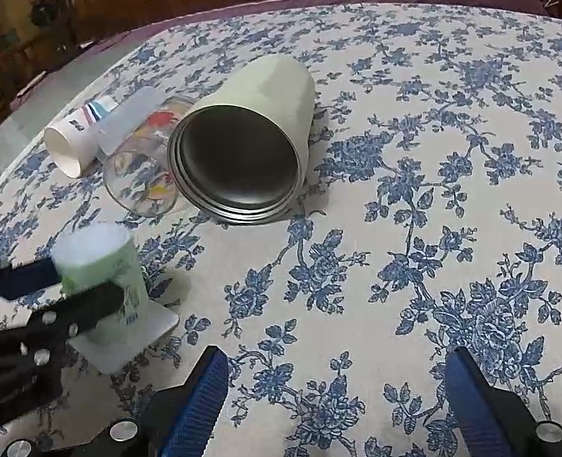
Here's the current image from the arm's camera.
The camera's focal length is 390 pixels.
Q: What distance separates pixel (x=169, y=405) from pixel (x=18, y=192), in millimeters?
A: 490 mm or so.
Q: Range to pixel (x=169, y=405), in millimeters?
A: Roughly 86 mm from the viewpoint.
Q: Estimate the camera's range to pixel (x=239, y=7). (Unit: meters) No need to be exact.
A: 1.23 m or so.
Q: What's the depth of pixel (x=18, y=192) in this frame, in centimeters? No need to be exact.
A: That's 44 cm.
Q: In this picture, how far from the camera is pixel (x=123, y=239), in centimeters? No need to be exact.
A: Maybe 20 cm.
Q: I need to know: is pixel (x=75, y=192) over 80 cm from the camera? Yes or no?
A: no
